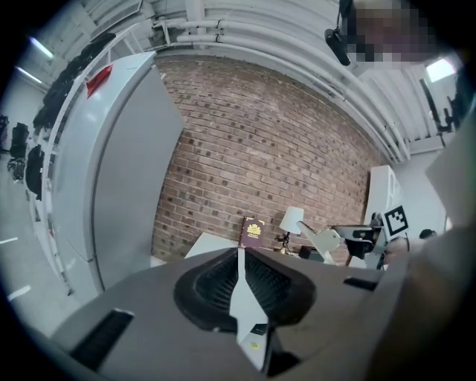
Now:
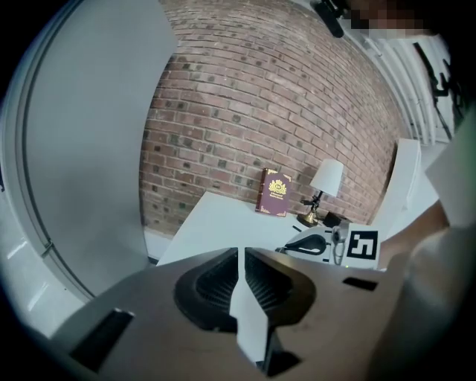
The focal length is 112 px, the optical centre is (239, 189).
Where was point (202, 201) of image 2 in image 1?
[200, 239]
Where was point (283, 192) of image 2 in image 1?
[258, 233]
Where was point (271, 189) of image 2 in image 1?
[249, 231]
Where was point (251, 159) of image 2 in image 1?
[235, 210]
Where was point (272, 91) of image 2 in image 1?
[249, 161]
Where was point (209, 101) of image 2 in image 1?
[206, 170]
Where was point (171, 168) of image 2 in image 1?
[179, 214]
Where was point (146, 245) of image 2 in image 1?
hidden
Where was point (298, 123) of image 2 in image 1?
[268, 182]
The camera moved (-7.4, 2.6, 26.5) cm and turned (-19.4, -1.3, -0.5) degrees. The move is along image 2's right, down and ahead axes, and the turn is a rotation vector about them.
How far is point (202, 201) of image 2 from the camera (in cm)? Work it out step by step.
Same point in image 1: (200, 239)
Lens distortion: small
With the camera's turn undone = (200, 239) rotated by (19.4, 1.3, 0.5) degrees = (206, 198)
Disparity in x = 206 - 202 = 4 px, too small to triangulate
Depth by eye ≈ 49.0 cm
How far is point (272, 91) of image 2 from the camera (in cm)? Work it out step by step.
Same point in image 1: (249, 161)
Lens distortion: too large to triangulate
Depth by eye ≈ 45.3 cm
